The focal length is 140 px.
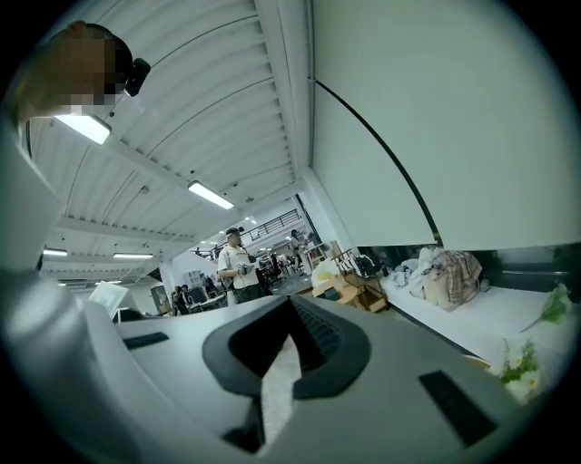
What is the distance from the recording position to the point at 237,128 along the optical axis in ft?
5.127

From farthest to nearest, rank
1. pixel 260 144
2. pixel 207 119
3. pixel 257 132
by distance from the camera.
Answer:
pixel 260 144
pixel 257 132
pixel 207 119

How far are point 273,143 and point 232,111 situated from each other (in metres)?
0.931

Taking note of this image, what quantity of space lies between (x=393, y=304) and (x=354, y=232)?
1.245 m

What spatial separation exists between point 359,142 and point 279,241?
3787 mm

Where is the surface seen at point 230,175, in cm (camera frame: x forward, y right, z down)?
(242.8, -115.3, -105.3)

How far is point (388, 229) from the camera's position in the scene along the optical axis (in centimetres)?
121.7

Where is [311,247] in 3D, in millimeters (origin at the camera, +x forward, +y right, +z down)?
(4061, 666, 552)

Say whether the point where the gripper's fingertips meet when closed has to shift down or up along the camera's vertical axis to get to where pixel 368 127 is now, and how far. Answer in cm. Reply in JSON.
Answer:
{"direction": "up", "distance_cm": 84.7}

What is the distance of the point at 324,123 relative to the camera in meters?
1.377

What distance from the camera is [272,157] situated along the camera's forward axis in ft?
8.067

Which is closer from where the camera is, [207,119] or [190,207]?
[207,119]

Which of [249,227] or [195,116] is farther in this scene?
[249,227]

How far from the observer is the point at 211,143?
159.3 cm

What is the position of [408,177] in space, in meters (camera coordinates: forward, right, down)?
(0.732, 0.812, -0.361)

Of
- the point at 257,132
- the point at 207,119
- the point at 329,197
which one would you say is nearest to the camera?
the point at 207,119

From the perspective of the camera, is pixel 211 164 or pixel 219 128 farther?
pixel 211 164

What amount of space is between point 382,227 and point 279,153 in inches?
86.56

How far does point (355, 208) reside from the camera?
5.786ft

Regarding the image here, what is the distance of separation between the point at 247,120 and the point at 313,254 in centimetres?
358.4

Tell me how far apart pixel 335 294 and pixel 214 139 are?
2549 millimetres

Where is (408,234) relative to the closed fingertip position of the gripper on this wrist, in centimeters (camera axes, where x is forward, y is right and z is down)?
(84.1, 101.0, -1.3)

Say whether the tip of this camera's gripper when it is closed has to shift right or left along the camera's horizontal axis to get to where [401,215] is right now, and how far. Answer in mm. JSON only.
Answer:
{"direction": "right", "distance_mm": 936}

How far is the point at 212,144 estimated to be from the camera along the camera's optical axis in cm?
161.9

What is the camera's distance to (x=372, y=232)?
1562mm

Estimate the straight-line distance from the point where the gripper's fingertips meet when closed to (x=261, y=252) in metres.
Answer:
4.576

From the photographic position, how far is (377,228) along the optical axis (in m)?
1.425
